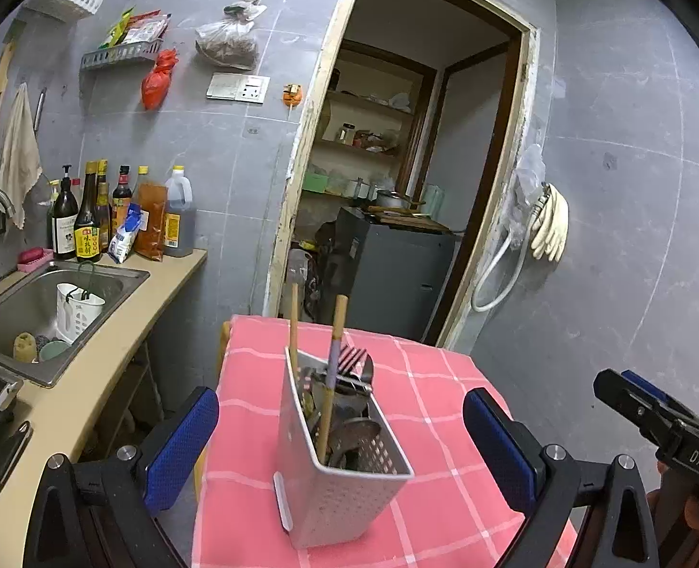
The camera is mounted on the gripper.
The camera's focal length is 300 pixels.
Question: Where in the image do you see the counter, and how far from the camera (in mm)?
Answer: 101,356, 316 mm

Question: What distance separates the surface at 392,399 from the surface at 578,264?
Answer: I'd say 740 mm.

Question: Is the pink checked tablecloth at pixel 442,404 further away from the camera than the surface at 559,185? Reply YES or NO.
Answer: NO.

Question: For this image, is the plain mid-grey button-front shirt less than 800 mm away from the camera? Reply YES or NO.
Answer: I can't tell, because I don't see any plain mid-grey button-front shirt.

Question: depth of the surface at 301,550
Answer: Its depth is about 185 mm.

